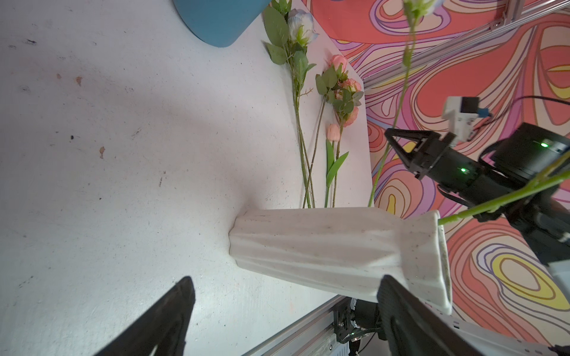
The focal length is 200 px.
Tracing a straight line with your finger from the toppled white vase at x=331, y=250 toward the blue vase at x=218, y=20, do you move right or left? left
Moving at the same steady speed straight from the camera, which could the gripper reach last, the blue vase at x=218, y=20 or the toppled white vase at x=331, y=250? the blue vase
Explaining to a person looking back at the camera: is the toppled white vase at x=331, y=250 on their left or right relative to the blue vase at x=218, y=20? left
